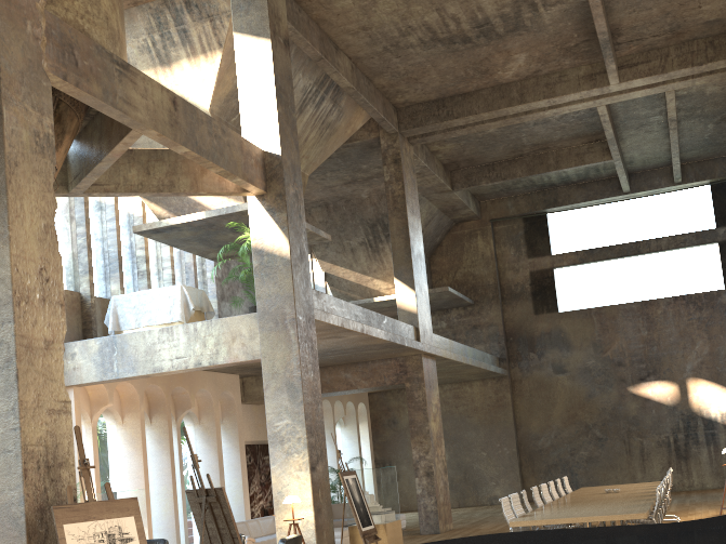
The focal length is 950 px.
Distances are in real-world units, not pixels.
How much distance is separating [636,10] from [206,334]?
1000 cm

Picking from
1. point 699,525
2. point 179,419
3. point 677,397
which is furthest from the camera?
point 677,397

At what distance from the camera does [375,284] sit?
2810 cm

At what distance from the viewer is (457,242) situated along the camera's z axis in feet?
99.0

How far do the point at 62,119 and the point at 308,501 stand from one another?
239 inches

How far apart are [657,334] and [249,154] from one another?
17990 millimetres

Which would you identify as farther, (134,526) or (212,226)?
(212,226)

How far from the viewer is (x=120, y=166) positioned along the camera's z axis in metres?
13.4

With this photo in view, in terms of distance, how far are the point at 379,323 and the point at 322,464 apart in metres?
4.96

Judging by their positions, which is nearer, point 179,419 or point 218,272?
point 179,419

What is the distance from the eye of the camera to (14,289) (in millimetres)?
6966

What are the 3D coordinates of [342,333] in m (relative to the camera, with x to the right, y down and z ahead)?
(-0.35, 1.06, 16.18)

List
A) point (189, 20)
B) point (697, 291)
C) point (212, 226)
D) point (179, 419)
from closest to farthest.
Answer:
point (189, 20) → point (212, 226) → point (179, 419) → point (697, 291)

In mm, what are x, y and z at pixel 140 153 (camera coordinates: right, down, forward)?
(-3164, -1677, 13575)

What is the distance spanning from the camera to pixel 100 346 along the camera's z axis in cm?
1513

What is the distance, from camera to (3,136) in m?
7.19

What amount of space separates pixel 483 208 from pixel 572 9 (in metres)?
12.6

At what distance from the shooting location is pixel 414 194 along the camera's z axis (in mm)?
22024

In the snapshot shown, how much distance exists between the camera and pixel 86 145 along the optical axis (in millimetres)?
12514

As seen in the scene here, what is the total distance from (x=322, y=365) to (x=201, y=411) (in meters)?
2.85

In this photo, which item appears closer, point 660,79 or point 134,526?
point 134,526

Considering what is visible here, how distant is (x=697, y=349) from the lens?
27669 mm

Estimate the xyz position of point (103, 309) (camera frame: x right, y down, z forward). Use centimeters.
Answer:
(-477, 69, 1728)
